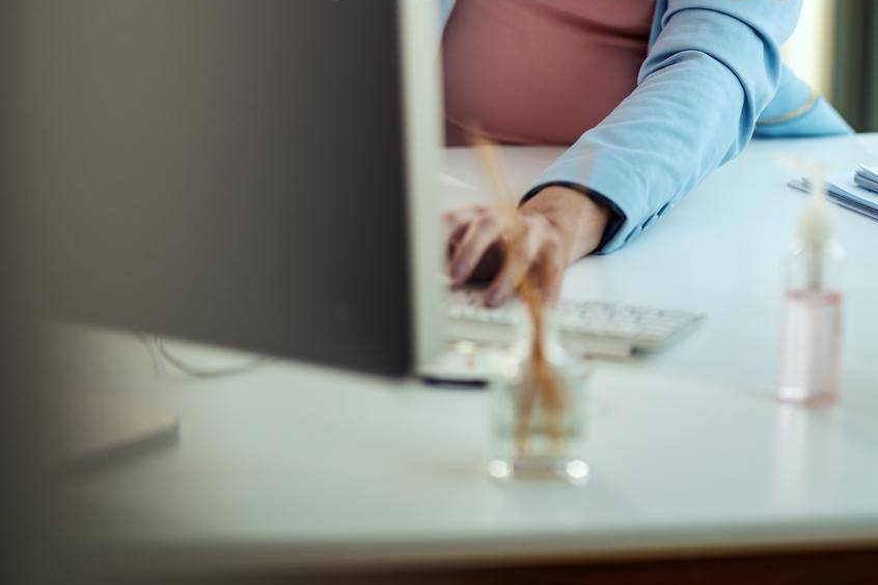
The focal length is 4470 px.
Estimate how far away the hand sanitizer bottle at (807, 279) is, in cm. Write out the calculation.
Edge pixels: (820, 179), (806, 407)
Physical span: about 13.4 cm
Span in pixels = sqrt((820 - 806)^2 + (407 - 179)^2) = 228 px
Depth = focal length * physical span / span in pixels = 4470 * 13.4 / 228 = 262.7 cm
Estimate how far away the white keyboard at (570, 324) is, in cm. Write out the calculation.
Edge pixels: (444, 318), (693, 332)
Physical span: about 15.2 cm
Span in pixels = sqrt((693 - 444)^2 + (332 - 318)^2) = 249 px
Depth = focal length * physical span / span in pixels = 4470 * 15.2 / 249 = 272.9 cm
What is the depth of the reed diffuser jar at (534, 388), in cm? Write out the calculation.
Edge pixels: (543, 315), (534, 479)
Physical span: about 9.3 cm
Span in pixels = sqrt((543 - 534)^2 + (479 - 315)^2) = 164 px
Depth = focal length * physical span / span in pixels = 4470 * 9.3 / 164 = 253.5 cm
